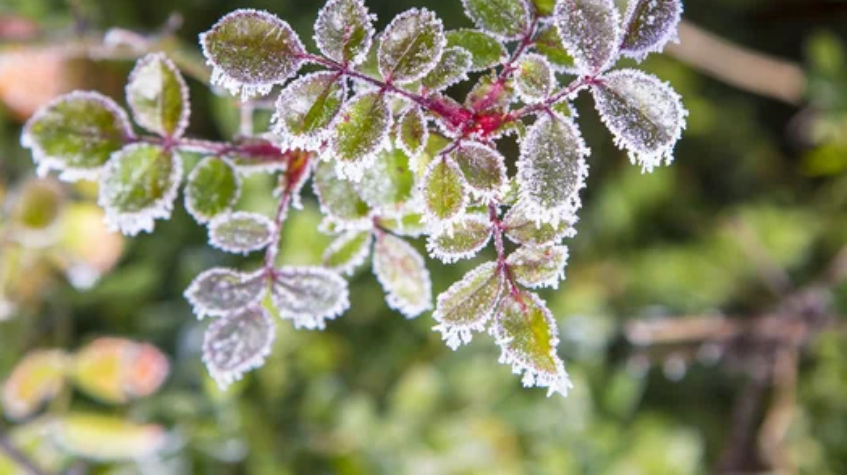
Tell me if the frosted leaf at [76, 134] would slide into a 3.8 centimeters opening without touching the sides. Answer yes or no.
Yes
